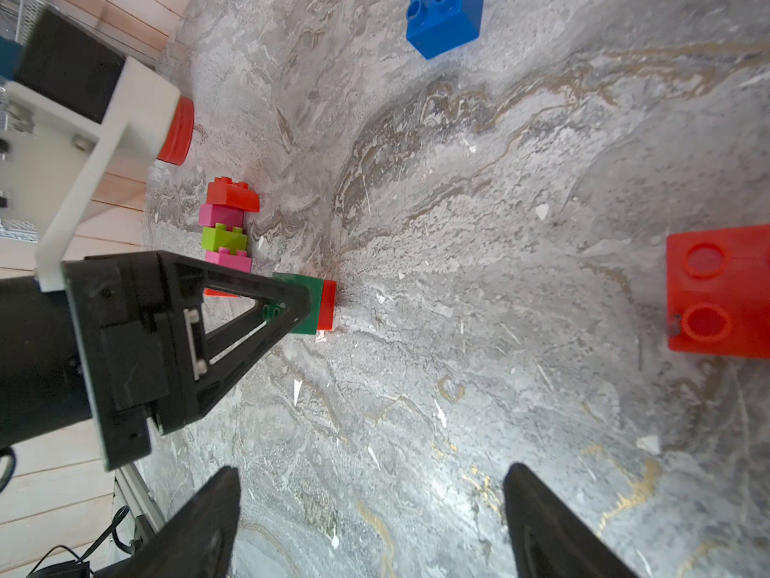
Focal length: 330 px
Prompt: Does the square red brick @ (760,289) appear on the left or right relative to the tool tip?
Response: Pretty sure it's right.

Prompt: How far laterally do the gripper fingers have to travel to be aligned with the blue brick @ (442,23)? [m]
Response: Looks like 0.031 m to the right.

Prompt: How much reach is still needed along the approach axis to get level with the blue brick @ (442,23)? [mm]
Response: 137 mm ahead.

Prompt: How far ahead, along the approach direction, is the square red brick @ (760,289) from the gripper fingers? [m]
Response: Something like 0.014 m.

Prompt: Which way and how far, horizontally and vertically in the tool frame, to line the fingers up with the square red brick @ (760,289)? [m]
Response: Shift 0.097 m to the right and 0.051 m up.

